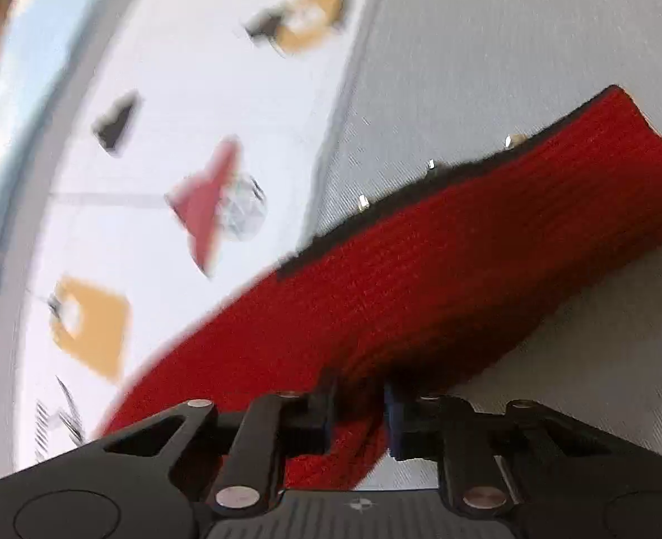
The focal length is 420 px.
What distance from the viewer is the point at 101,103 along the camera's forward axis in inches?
13.64

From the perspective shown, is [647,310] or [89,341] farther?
[89,341]

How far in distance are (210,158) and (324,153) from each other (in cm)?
8.3

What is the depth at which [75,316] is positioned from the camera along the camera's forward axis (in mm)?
292

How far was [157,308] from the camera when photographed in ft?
0.802

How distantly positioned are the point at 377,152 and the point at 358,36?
0.266 feet

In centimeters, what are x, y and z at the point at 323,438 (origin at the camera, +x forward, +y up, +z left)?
(8.9, -3.8, 0.2)

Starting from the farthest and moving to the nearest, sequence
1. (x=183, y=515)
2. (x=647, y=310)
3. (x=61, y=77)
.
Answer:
1. (x=61, y=77)
2. (x=647, y=310)
3. (x=183, y=515)

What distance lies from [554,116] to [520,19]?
0.063 m

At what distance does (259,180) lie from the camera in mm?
225

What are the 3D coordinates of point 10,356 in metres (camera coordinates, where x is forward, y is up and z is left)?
(0.353, -0.091, 0.352)

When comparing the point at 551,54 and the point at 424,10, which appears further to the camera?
the point at 424,10

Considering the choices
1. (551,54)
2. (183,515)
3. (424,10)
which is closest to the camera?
(183,515)

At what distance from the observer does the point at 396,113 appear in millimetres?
193

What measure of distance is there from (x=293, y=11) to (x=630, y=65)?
210mm

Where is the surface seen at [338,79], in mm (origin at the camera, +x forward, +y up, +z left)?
(214, 104, -3)

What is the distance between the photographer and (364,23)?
21.5 cm

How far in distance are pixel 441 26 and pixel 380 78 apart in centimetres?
4.5

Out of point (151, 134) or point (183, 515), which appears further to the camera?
point (151, 134)

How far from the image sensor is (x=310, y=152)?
21.2 cm

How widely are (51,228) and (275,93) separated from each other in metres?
0.270

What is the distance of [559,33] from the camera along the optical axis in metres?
0.159

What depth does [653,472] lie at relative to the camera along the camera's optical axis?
50 millimetres
